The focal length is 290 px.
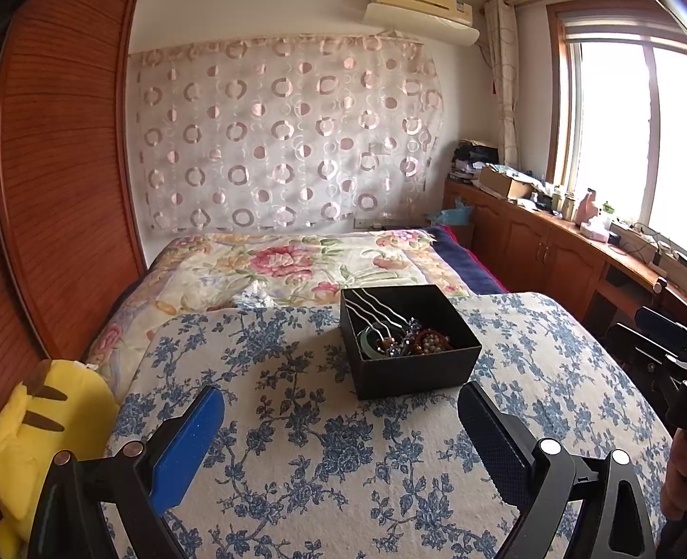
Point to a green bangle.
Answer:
(365, 344)

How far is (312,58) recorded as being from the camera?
1.616 m

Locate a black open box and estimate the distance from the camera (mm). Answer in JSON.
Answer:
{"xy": [416, 368], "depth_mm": 261}

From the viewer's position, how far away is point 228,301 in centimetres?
86.1

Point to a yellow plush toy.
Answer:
(43, 437)

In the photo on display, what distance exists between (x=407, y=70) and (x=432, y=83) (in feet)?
0.744

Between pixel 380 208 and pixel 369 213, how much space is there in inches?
3.81

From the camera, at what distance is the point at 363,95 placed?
1.809 m

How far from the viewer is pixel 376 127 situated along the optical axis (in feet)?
6.346

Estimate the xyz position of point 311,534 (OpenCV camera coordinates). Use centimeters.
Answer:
(-2.3, 18.6, 15.3)

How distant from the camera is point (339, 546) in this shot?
0.145 meters

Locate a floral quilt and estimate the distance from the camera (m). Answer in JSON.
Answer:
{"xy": [295, 266], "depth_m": 1.187}

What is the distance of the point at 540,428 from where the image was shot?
22.7cm

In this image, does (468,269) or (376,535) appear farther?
(468,269)

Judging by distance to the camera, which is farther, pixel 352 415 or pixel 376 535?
pixel 352 415

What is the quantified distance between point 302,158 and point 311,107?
38.6cm

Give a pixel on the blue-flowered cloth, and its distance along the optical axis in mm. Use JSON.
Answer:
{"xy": [323, 461], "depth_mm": 213}

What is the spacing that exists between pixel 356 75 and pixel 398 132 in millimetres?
540

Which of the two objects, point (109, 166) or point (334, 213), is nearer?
point (109, 166)

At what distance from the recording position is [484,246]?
1.842 m

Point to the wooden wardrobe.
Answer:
(57, 195)

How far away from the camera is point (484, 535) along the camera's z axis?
0.462ft

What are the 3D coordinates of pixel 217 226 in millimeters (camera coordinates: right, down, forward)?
(-941, -410, 2038)
